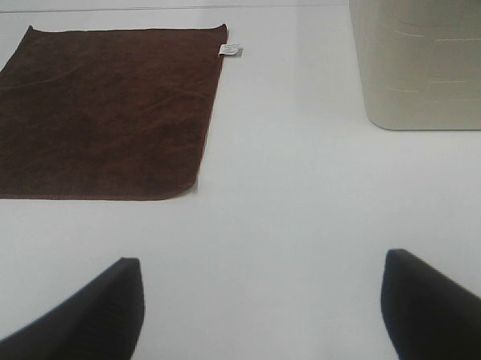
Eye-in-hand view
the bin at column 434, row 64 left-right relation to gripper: right
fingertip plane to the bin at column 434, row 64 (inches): 11.5
